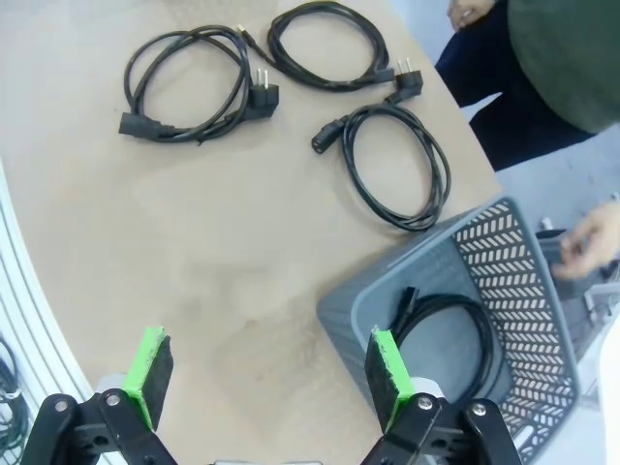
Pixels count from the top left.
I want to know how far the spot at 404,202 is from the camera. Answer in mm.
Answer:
Roughly 423mm.
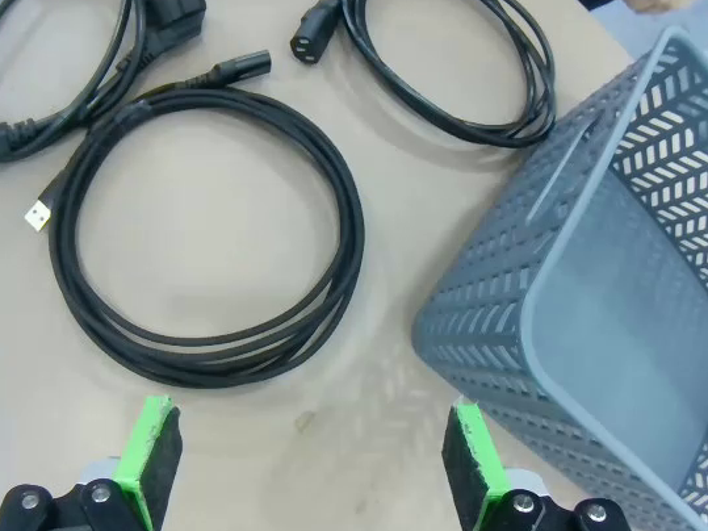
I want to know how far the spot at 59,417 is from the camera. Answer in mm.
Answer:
Roughly 211mm.
